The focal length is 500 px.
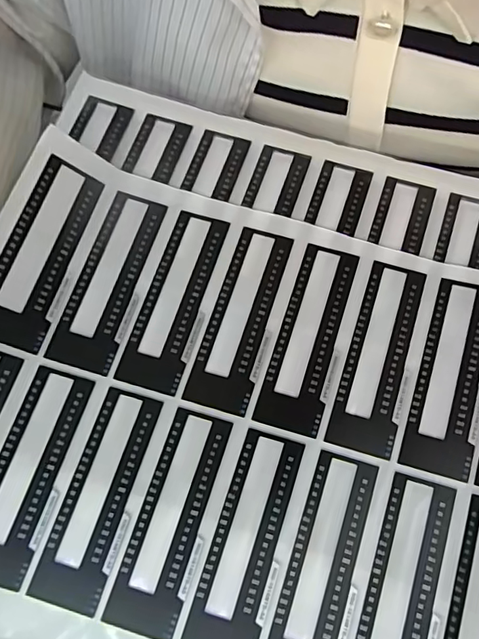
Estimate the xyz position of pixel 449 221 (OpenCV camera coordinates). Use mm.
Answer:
(104, -47, 231)

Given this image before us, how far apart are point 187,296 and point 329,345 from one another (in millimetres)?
70

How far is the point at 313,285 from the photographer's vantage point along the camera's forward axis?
23.0 centimetres

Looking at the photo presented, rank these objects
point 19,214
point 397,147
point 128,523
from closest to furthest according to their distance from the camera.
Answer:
1. point 128,523
2. point 19,214
3. point 397,147

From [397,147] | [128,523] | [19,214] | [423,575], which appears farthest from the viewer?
[397,147]

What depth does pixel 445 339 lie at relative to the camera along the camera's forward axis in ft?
0.695

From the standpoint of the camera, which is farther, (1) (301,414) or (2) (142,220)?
(2) (142,220)

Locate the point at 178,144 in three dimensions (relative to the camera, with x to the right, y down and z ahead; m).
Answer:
(-0.028, -0.089, 0.267)

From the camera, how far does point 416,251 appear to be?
22.9 centimetres

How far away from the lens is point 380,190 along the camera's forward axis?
241 millimetres

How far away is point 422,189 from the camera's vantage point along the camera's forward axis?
0.780 feet

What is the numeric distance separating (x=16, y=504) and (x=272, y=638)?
4.64 inches

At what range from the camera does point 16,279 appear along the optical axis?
0.233 m

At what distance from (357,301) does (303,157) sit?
0.082 meters

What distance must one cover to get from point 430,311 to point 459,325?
0.014 metres

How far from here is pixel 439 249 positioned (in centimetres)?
22.8

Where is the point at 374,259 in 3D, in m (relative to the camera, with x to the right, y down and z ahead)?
(0.066, -0.028, 0.231)

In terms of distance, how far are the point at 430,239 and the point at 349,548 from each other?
0.474ft

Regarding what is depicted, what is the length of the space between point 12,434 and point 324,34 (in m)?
0.237

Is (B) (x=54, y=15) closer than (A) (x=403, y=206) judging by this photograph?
No

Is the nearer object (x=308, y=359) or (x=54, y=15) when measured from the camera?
(x=308, y=359)

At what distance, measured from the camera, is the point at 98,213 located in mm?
252

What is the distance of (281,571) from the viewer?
7.67 inches
